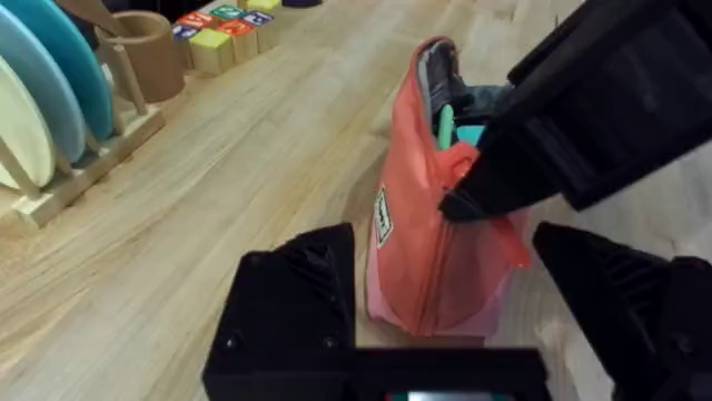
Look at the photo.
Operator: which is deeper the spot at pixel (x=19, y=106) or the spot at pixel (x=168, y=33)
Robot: The farther one is the spot at pixel (x=168, y=33).
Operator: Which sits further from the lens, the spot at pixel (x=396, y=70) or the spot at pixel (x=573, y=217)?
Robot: The spot at pixel (x=396, y=70) is the more distant one.
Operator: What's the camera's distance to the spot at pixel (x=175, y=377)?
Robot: Approximately 21.3 centimetres.
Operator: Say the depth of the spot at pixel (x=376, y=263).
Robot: Around 24.1 centimetres.
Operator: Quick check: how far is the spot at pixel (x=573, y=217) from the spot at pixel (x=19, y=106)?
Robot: Approximately 37.6 centimetres.
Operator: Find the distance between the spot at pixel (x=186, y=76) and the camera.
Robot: 40.1 centimetres from the camera.
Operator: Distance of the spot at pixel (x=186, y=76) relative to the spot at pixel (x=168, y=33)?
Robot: Around 5.7 centimetres, point to point.
